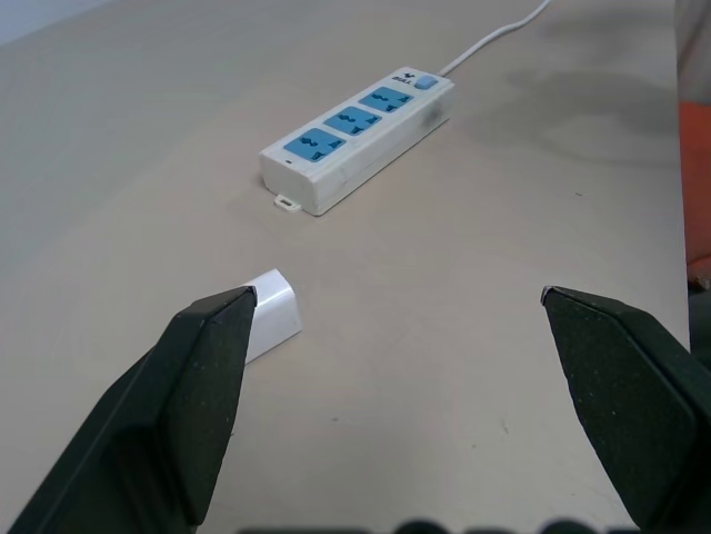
Question: Let me check the distance from pixel x=138, y=270 to pixel x=402, y=233. Measure in cm. Round it.
Answer: 16 centimeters.

Question: please estimate depth for pixel x=402, y=233
Measure in cm. Round it.
Answer: 28 centimeters.

Question: More than 35 centimeters between the camera and pixel x=381, y=371? True or false?
Answer: False.

Question: I need to know which is nearer the camera, pixel x=196, y=214 or pixel x=678, y=359.
Answer: Pixel x=678, y=359.

Question: distance camera pixel x=138, y=270
Measure in cm. Round it.
Answer: 26 centimeters.

Question: Depth estimate for pixel x=671, y=444, please. Measure in cm. Round it.
Answer: 6 centimeters.

